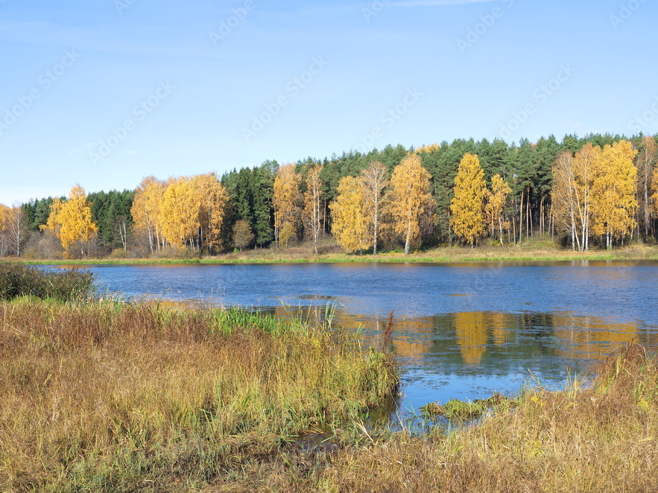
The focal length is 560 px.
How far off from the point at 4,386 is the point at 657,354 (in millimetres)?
12068

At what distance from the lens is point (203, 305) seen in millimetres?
20194

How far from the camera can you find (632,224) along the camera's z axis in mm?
63226

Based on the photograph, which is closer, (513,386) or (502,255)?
(513,386)

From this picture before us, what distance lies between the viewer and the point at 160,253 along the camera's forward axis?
76.0 metres

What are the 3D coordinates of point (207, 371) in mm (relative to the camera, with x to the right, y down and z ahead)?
(-1914, 1967, 8840)

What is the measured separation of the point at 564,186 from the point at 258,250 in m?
40.0

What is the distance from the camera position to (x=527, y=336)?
16.9 m

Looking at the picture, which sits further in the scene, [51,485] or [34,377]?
[34,377]

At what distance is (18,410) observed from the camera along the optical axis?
6.87 metres

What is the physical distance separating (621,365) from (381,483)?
5602 millimetres

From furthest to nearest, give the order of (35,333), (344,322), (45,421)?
1. (344,322)
2. (35,333)
3. (45,421)

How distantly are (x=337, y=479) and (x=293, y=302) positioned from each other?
20.6 metres

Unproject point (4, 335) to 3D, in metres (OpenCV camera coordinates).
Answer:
(-5.86, 1.61, 10.14)

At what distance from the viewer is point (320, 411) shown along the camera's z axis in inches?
341

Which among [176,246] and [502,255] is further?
[176,246]

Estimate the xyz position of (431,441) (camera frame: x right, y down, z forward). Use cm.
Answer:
(127, 241, 692)

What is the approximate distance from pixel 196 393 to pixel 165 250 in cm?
7014

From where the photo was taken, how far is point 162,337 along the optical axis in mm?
11290

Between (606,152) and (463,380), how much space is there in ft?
207

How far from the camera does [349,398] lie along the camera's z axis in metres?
9.42

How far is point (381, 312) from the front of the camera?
23035mm

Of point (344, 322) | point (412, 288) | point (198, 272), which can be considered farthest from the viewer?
point (198, 272)
